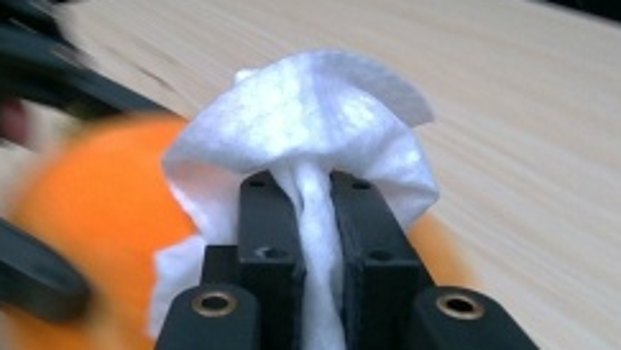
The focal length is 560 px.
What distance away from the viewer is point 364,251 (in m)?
0.08

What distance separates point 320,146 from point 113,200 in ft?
0.15

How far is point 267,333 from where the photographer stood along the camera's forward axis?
74 mm

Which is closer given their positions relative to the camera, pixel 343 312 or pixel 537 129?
pixel 343 312

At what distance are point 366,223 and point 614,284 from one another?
23.2cm

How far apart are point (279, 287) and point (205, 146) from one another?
0.125 feet

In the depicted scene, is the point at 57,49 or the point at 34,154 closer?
the point at 57,49

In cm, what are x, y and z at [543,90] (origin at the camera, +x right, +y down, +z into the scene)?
(16.0, -5.9, 40.6)

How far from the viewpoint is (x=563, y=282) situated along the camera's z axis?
27.0 centimetres

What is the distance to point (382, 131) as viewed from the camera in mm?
98

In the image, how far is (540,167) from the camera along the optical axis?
0.34 metres

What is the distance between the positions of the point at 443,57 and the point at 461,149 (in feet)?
0.39

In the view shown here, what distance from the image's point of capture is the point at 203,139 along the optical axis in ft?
0.33

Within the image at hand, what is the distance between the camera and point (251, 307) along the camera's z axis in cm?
6.5

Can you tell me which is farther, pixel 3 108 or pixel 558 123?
pixel 558 123

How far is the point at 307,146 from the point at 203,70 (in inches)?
13.43

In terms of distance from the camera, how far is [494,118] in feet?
1.24

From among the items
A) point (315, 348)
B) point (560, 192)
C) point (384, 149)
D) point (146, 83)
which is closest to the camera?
point (315, 348)

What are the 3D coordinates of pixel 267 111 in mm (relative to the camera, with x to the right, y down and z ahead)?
(-8, -11, 98)

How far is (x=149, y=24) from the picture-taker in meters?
0.48

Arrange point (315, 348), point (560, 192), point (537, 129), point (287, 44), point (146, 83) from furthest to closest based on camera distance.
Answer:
point (287, 44) → point (146, 83) → point (537, 129) → point (560, 192) → point (315, 348)

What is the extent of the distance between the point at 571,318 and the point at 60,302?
0.721ft

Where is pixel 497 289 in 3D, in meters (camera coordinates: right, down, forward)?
(0.084, 0.052, 0.265)
